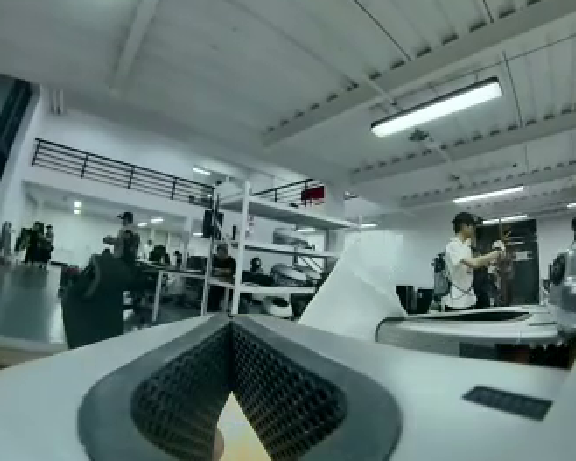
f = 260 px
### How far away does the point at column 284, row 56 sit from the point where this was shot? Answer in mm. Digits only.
1831

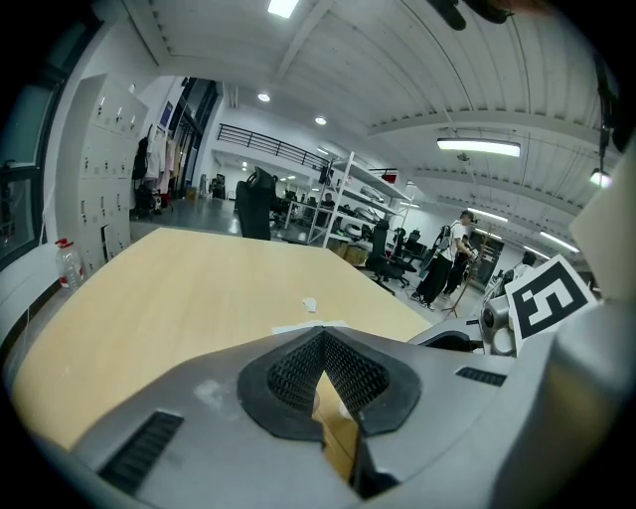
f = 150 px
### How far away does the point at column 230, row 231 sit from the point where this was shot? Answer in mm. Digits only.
2166

